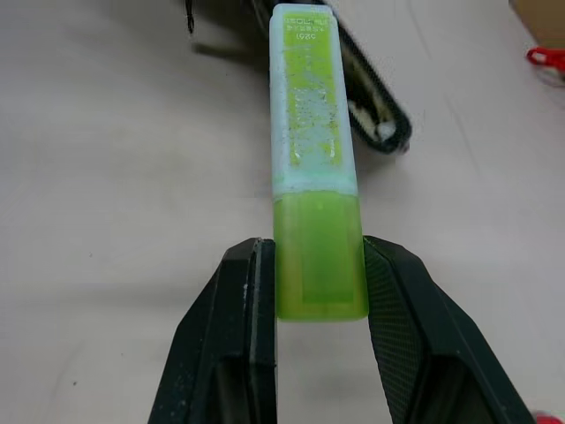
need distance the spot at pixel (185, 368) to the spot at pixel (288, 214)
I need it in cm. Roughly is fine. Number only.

5

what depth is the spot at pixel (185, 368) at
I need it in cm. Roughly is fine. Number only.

6

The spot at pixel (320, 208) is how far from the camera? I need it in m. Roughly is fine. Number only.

0.09

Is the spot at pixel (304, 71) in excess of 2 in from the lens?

Yes.

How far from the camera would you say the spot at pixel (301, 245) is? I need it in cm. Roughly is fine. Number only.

9

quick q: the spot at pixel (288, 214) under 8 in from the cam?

Yes.

